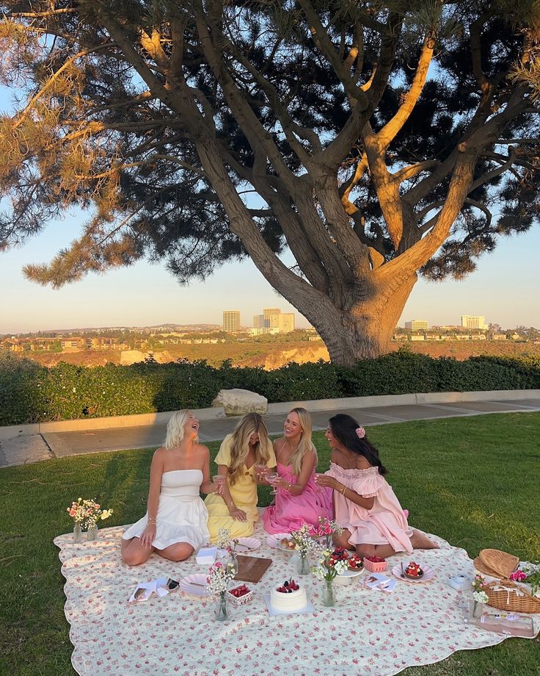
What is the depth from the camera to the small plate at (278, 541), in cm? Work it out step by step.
Edge pixels: (265, 541), (293, 542)
Real span across the line of sight ≈ 19.6 cm
Span in the image = √((293 − 265)² + (542 − 541)²) = 28 px
Focal length ≈ 570 px
Distance from the camera = focal length × real span / span in the image = 570 × 19.6 / 28 = 399.0 cm
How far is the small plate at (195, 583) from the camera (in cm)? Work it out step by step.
Edge pixels: (179, 585), (207, 585)
Real span across the line of sight ≈ 16.4 cm
Span in the image = 207 − 179 = 28 px
Distance from the camera = focal length × real span / span in the image = 570 × 16.4 / 28 = 333.9 cm
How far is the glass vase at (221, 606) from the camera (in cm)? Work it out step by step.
Edge pixels: (222, 592), (222, 621)
Real span across the line of sight ≈ 15.5 cm
Span in the image = 621 − 592 = 29 px
Distance from the camera = focal length × real span / span in the image = 570 × 15.5 / 29 = 304.7 cm
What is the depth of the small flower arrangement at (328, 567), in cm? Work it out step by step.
Edge pixels: (334, 552), (319, 579)
Real span across the line of sight ≈ 16.7 cm
Span in the image = √((334 − 319)² + (579 − 552)²) = 31 px
Distance from the camera = focal length × real span / span in the image = 570 × 16.7 / 31 = 307.1 cm
